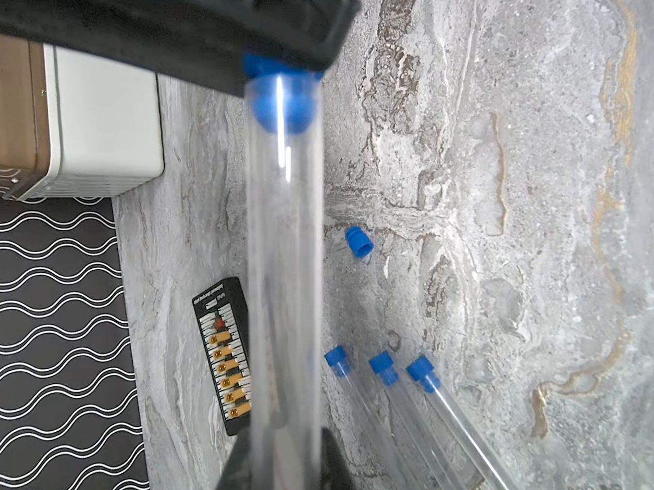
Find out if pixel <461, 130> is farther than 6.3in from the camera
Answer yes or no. Yes.
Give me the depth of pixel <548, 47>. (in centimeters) 20.3cm.
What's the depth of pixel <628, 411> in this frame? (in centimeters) 19.1cm.
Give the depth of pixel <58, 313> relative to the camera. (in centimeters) 50.1cm.
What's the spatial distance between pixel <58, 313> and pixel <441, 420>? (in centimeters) 55.4cm.
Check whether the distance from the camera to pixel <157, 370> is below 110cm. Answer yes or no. Yes.
